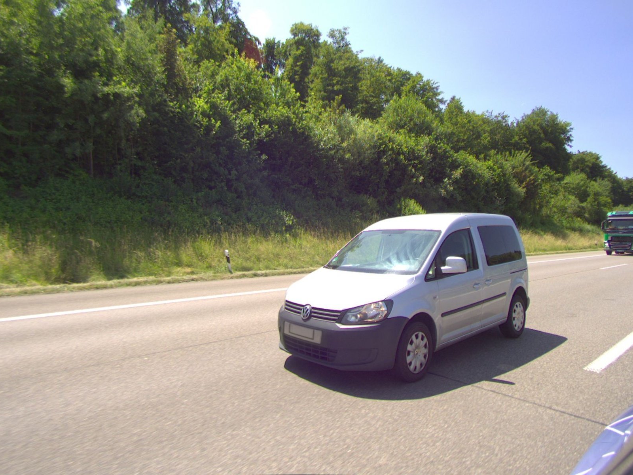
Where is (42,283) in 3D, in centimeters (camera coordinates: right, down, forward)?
(-854, 136, 1194)

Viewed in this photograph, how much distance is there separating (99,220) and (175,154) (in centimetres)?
610

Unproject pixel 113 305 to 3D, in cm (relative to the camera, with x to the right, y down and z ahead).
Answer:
(-433, 139, 825)

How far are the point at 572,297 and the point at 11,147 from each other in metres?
20.9

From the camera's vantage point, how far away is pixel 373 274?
4.80m

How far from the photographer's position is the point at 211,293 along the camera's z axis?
1000cm

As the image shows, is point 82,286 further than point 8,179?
No

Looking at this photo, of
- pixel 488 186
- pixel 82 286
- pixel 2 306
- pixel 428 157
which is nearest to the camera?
pixel 2 306

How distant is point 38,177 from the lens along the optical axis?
17201mm

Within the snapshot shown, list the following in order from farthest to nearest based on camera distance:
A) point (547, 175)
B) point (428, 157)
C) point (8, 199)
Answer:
point (547, 175), point (428, 157), point (8, 199)

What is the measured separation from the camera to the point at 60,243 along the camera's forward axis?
1390 cm

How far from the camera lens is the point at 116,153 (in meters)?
20.7

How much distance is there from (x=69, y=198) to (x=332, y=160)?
58.3 feet

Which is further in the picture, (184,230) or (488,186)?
(488,186)

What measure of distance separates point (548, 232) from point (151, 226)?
160 feet

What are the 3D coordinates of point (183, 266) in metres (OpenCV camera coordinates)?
(-5.40, 1.12, 15.79)

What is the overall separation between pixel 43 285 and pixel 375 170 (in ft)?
82.3

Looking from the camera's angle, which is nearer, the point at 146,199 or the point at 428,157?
the point at 146,199

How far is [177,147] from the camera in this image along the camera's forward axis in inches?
819

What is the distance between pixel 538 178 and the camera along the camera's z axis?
54559 millimetres

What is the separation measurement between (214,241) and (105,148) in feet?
23.5

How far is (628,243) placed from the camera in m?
34.2

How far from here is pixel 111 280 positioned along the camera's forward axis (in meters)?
12.1
